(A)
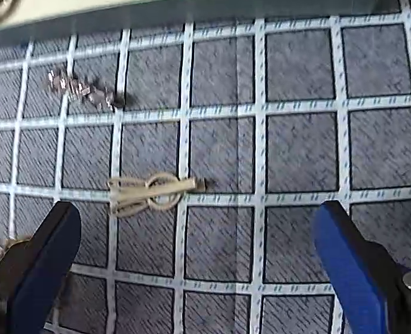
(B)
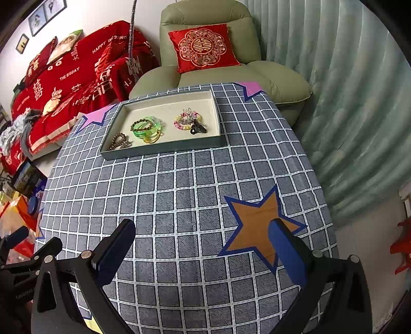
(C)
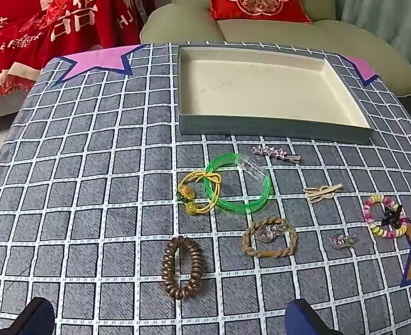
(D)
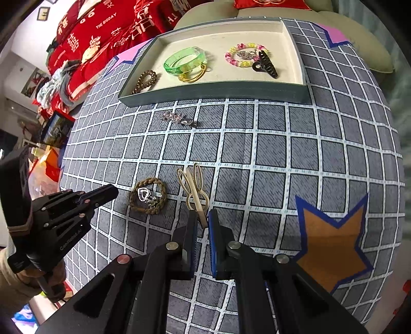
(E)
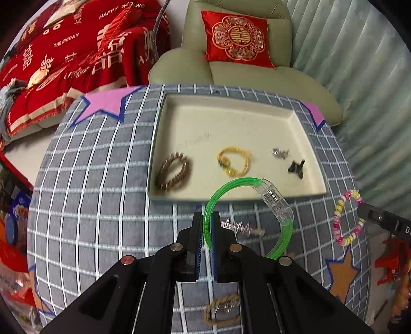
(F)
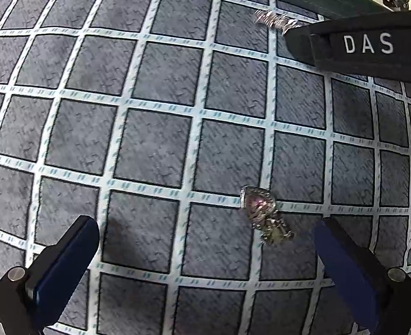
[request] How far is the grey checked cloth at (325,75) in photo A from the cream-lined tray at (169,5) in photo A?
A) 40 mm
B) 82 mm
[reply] B
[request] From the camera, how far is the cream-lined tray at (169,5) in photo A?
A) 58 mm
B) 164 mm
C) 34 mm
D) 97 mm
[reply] B
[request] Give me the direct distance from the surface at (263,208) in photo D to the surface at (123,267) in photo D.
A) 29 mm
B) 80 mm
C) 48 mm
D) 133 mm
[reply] D
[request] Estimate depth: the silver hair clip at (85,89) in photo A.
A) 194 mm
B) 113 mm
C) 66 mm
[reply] A
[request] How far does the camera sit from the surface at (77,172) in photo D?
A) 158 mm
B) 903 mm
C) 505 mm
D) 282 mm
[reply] D
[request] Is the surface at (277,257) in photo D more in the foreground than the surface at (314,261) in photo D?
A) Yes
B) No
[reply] A
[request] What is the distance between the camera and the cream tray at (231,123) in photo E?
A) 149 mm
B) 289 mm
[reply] B
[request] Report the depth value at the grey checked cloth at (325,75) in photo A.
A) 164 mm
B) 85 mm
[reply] A
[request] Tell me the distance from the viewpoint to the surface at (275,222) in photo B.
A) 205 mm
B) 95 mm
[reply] B
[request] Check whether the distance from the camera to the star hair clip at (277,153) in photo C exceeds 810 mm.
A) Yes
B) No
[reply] B
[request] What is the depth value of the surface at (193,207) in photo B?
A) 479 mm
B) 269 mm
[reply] B
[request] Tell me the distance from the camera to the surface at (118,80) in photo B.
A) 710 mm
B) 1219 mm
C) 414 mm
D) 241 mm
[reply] A
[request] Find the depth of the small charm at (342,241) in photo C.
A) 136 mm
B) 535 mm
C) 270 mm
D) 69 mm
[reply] C
